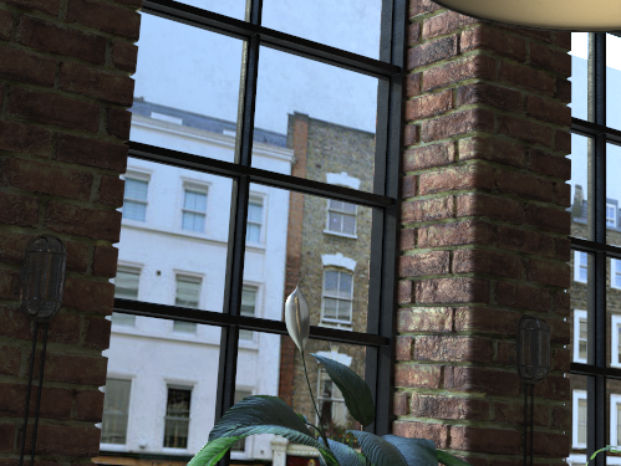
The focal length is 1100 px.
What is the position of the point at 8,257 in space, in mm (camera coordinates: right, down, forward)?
(-523, 46, 1863)

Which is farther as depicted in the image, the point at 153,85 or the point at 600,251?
the point at 600,251

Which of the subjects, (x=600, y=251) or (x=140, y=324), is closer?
(x=140, y=324)

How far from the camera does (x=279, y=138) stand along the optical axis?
262cm

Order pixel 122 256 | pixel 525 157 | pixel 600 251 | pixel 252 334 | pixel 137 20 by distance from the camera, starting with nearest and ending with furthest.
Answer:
pixel 137 20 → pixel 122 256 → pixel 252 334 → pixel 525 157 → pixel 600 251

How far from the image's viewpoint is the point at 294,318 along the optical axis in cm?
232

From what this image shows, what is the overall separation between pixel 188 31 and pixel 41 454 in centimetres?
106

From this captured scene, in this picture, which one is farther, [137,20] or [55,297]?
[137,20]

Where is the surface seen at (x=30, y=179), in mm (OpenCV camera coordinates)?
(-494, -93, 1901)

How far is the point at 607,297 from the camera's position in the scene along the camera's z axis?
3282 millimetres

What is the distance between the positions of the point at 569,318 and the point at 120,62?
1.65 m

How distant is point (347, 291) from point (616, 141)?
1121mm

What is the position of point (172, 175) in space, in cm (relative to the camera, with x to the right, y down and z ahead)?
(-31, -13, 243)

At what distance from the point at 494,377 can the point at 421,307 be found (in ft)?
0.77

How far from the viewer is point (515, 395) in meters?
2.59

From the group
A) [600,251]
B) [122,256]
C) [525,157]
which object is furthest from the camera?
[600,251]

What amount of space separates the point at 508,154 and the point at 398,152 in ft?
0.90

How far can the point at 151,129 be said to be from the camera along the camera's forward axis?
2.40 m

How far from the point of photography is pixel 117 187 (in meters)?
2.01

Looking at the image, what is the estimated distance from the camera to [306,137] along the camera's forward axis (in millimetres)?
2672

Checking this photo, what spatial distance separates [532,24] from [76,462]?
1050mm

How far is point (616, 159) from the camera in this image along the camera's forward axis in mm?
3370

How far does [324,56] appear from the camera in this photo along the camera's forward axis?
2.72 meters
